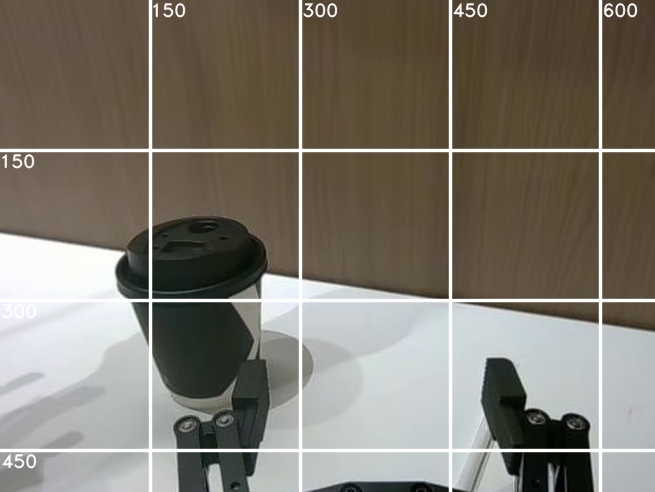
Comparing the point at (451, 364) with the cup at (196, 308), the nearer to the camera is the cup at (196, 308).
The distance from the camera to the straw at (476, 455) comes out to 291 mm.
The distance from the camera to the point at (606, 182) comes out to 358 mm.
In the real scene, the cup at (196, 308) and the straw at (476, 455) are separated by 178 mm, point to point.
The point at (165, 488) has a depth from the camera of 276 mm.
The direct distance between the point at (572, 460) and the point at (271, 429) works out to 216 mm.
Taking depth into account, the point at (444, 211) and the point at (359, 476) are 215 mm apart.
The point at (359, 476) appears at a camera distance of 280 mm.
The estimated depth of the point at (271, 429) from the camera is 316 mm.
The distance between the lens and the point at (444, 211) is 411 mm.
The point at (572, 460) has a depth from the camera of 132 mm.
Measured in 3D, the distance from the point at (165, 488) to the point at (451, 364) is 204 mm.
